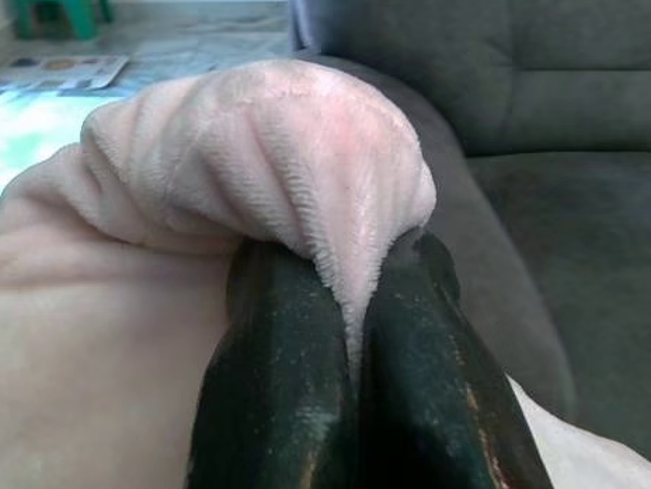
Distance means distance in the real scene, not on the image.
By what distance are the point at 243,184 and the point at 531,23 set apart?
2.827 ft

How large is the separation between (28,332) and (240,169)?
0.064 meters

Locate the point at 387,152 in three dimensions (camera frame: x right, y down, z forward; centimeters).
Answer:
(0.8, -1.3, 7.7)

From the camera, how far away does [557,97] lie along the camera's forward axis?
84.5 cm

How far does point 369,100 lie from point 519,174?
78.9 cm

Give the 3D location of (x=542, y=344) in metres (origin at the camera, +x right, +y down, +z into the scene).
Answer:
(0.169, 0.078, 0.459)

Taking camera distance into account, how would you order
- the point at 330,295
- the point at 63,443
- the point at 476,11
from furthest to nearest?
the point at 476,11
the point at 63,443
the point at 330,295

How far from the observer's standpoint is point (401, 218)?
0.257ft

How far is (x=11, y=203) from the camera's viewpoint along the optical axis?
12.2 cm

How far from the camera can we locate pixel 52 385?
10.5 cm

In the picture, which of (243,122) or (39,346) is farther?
(39,346)

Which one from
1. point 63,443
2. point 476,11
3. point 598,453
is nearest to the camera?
point 63,443

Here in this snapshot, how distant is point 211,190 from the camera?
78mm

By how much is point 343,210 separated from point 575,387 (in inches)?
21.28

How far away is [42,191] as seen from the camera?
0.388 ft

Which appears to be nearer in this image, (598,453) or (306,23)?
(598,453)

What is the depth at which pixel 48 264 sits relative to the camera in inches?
4.43

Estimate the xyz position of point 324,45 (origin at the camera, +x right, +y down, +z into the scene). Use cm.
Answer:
(-0.2, -30.2, 84.2)

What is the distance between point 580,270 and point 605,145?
0.330 metres

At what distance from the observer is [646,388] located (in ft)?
1.776

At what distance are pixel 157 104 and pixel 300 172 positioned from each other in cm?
4.5

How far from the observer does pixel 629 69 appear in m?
0.849

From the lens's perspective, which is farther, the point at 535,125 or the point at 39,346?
the point at 535,125
